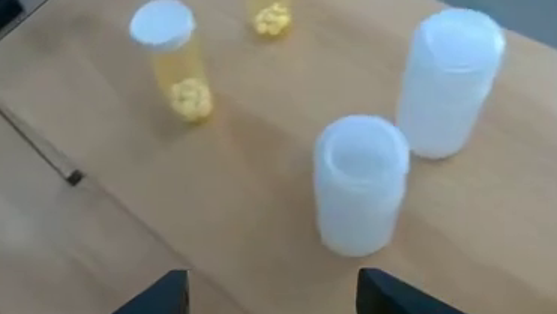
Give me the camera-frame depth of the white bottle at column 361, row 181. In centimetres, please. about 16.3 cm
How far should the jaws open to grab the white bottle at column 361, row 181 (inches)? about 1.2 in
